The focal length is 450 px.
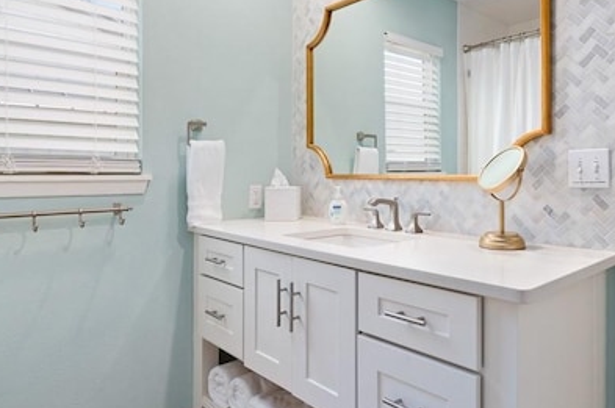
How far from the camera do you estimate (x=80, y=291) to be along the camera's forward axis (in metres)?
1.94

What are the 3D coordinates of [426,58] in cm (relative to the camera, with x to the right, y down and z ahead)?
(49, -60, 177)

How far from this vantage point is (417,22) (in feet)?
5.91

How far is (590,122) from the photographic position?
1.26 metres

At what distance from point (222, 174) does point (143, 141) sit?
361 millimetres

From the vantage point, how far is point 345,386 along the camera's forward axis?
1336 mm

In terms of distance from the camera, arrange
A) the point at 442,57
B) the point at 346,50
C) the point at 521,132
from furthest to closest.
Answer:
the point at 346,50, the point at 442,57, the point at 521,132

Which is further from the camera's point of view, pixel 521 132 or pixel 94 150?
pixel 94 150

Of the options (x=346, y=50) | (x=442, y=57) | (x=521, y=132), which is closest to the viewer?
(x=521, y=132)

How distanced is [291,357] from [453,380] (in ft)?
2.18

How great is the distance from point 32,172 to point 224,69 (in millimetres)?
905

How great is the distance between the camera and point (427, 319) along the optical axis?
3.57 ft

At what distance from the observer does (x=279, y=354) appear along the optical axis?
63.9 inches

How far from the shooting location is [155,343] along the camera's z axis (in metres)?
2.13

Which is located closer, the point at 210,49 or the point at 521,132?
the point at 521,132

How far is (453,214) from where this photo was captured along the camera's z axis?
1.70m

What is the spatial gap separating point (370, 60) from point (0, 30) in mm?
1376

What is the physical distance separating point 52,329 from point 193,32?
1342mm

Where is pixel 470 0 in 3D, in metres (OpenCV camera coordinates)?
(0.61, -0.76, 1.59)

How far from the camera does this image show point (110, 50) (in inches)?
76.8

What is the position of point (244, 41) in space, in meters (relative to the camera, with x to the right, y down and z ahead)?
(-0.30, -0.82, 2.31)

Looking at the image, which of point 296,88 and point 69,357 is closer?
point 69,357

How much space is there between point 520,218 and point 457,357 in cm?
65
